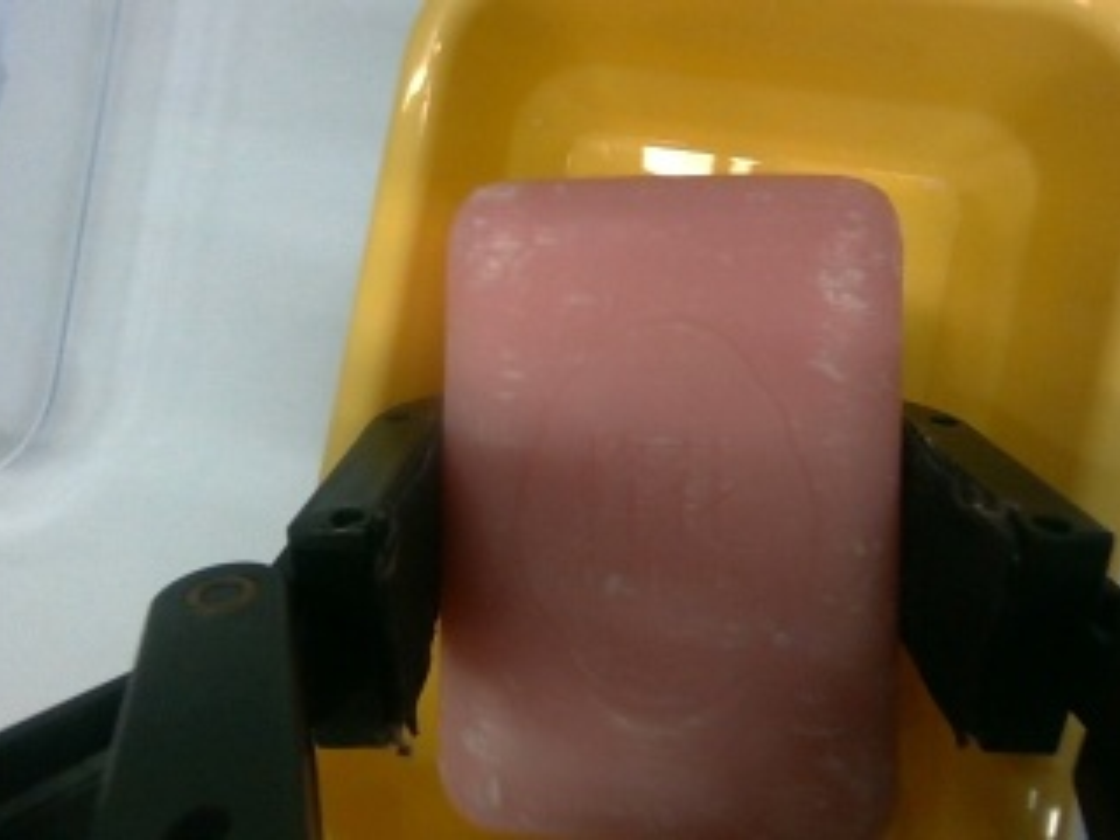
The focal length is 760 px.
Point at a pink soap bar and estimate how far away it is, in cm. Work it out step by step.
Location: (673, 306)
Opposite edges: (447, 503), (895, 509)
Span in the image = √((895 − 447)² + (509 − 503)²) = 448 px
Real span ≈ 4.5 cm
Depth = focal length × real span / span in the image = 760 × 4.5 / 448 = 7.6 cm
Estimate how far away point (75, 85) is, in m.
0.14
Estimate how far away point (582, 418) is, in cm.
7.3
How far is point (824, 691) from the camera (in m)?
0.07
